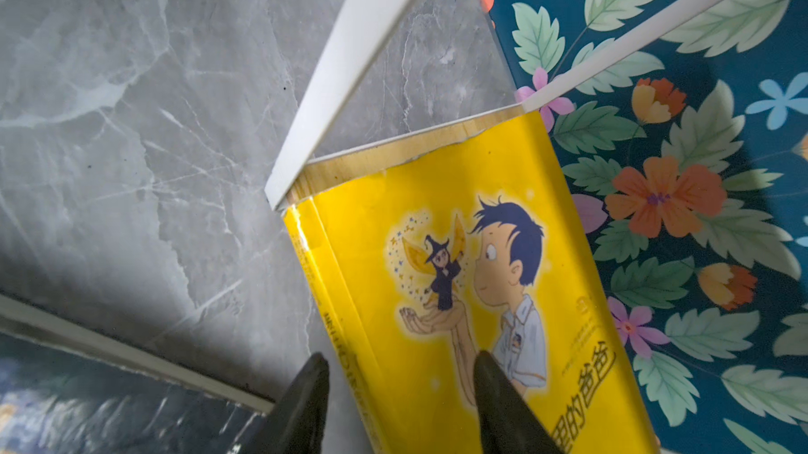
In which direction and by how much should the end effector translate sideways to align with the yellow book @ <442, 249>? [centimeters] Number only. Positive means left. -2.1
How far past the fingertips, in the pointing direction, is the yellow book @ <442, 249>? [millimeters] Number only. 47
